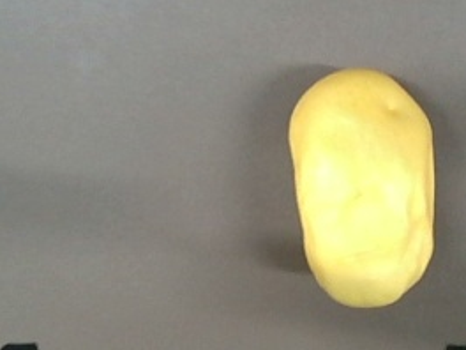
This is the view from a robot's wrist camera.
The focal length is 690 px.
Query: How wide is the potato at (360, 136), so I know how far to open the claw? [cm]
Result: That'd be about 5.3 centimeters.
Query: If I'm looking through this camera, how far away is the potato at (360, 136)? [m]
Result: 0.254 meters, roughly.
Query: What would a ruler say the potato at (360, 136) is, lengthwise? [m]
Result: My estimate is 0.091 meters.
